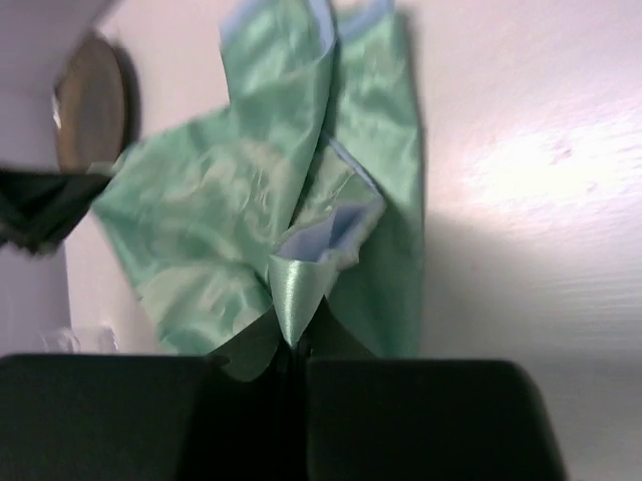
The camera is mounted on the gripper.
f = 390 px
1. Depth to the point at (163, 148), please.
Roughly 14.5 inches from the viewpoint.
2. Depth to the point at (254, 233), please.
Roughly 13.3 inches from the viewpoint.
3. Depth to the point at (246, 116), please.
Roughly 13.3 inches from the viewpoint.
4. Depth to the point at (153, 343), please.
Roughly 20.1 inches from the viewpoint.
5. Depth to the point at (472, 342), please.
Roughly 9.8 inches from the viewpoint.
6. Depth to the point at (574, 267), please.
Roughly 8.4 inches from the viewpoint.
